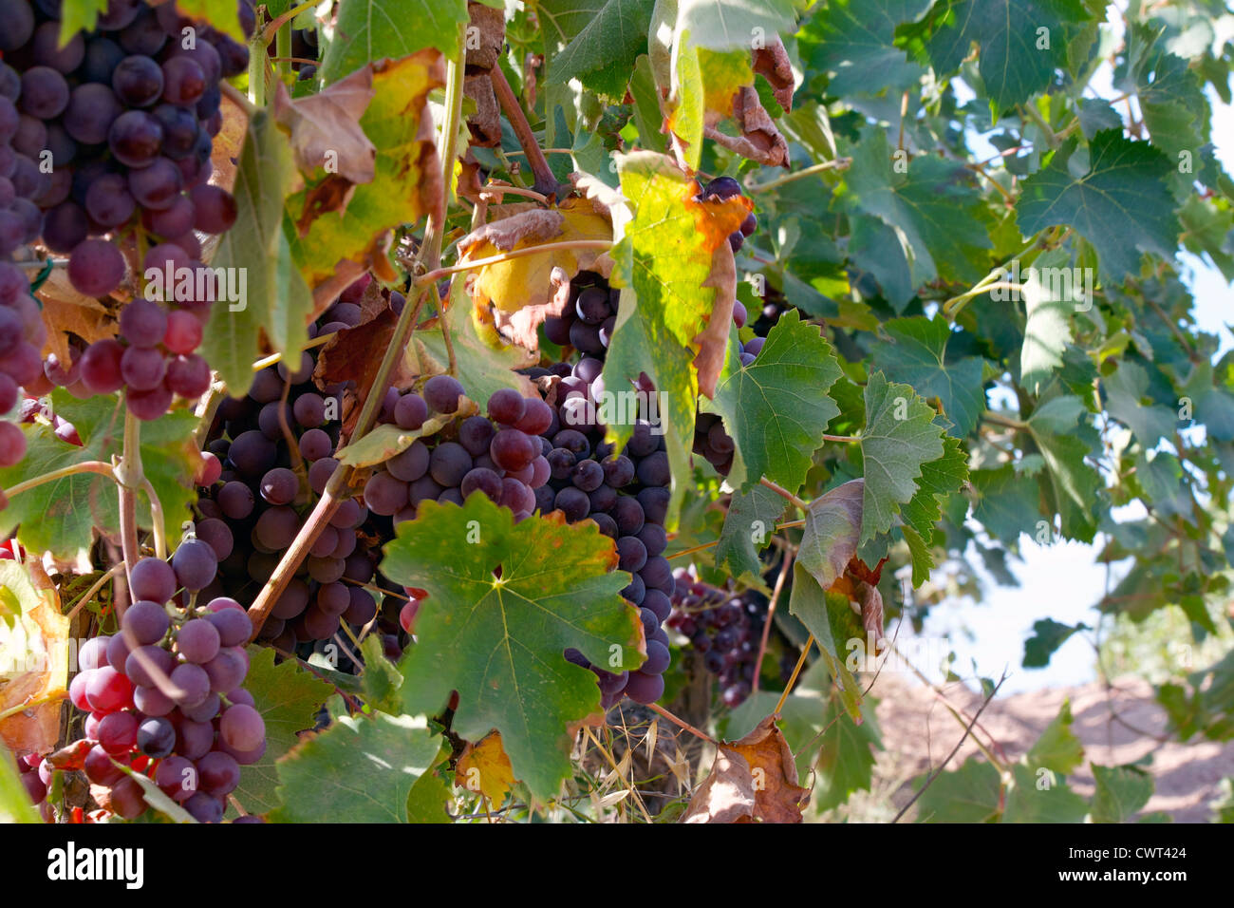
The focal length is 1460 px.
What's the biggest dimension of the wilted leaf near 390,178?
I'd put the wilted leaf near 390,178 at 138 millimetres.
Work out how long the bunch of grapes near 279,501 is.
I make the bunch of grapes near 279,501 about 176 millimetres.
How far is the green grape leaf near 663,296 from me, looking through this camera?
That's 856 millimetres.
